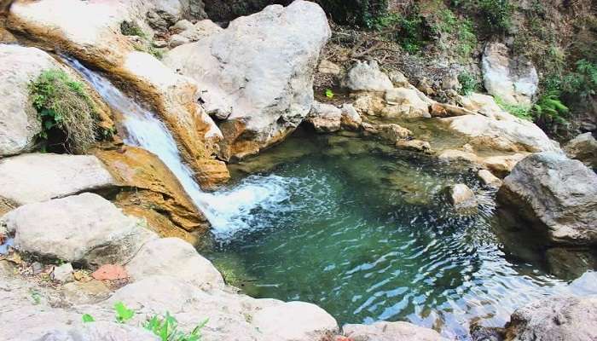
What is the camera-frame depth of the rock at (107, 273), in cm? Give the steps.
Edges: (92, 273), (127, 273)
Real size across the line of sight ≈ 33.5 cm
Size in pixels = 127 − 92 = 35 px
Focal length ≈ 430 px
Depth = focal length × real size ÷ size in pixels = 430 × 33.5 ÷ 35 = 411.6 cm
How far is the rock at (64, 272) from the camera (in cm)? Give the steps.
Edges: (51, 272), (73, 272)
Real size across the line of sight ≈ 19.7 cm
Size in pixels = 73 − 51 = 22 px
Depth = focal length × real size ÷ size in pixels = 430 × 19.7 ÷ 22 = 385.0 cm
